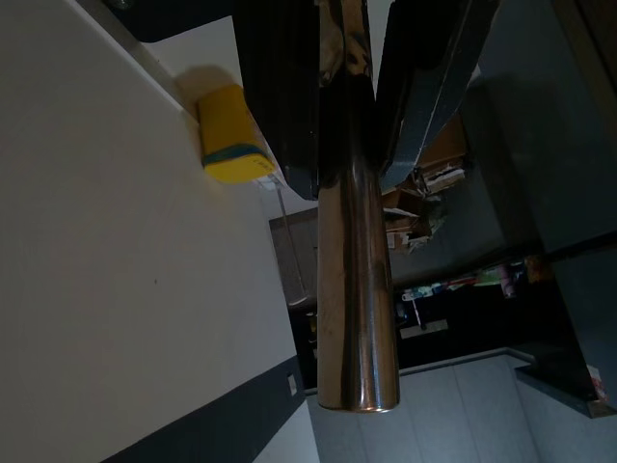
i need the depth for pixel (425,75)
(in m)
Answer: 0.065
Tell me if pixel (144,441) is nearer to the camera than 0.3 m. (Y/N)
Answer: N.
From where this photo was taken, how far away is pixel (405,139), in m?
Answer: 0.078
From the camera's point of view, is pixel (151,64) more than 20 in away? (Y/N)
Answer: Y.
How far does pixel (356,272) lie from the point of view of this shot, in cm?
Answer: 7.6
